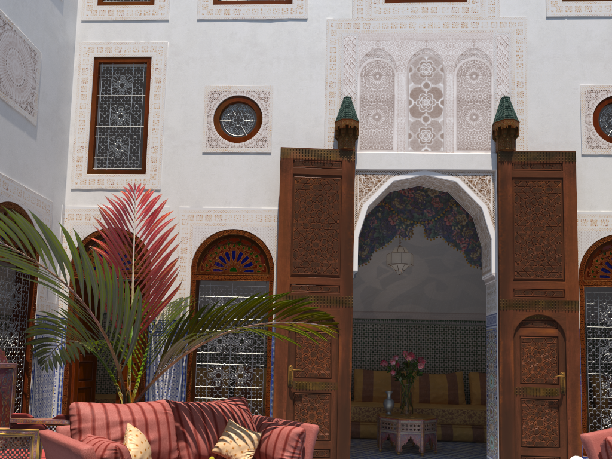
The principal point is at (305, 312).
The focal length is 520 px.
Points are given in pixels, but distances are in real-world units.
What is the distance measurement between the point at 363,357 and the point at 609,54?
12.2 ft

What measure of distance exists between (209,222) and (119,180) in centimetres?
80

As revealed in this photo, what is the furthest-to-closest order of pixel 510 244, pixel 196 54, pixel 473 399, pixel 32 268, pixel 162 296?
1. pixel 473 399
2. pixel 196 54
3. pixel 510 244
4. pixel 162 296
5. pixel 32 268

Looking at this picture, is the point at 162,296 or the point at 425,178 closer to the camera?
the point at 162,296

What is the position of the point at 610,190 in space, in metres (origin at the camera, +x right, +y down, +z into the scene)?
(2.31, -0.92, 3.97)

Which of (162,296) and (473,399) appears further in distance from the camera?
(473,399)

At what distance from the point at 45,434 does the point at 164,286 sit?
1.07m

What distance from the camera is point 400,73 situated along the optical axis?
13.5 feet

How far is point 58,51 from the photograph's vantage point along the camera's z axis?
4020mm

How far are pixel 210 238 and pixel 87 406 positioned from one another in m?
1.82

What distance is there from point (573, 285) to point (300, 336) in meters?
2.05

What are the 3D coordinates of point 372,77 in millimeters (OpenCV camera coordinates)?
(521, -1852, 4129)

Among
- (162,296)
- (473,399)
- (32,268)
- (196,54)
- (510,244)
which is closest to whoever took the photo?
(32,268)

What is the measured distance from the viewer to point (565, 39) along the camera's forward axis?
4.09 metres

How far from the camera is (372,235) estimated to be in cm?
431

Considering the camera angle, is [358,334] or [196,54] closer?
[196,54]

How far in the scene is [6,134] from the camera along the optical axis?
341 centimetres

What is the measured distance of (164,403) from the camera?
9.55ft

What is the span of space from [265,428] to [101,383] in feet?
13.1

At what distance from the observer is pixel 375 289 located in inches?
248

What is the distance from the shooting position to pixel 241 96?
4.17 m

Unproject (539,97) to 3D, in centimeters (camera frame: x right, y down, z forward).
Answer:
(181, -167, 406)

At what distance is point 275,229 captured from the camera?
4060 mm
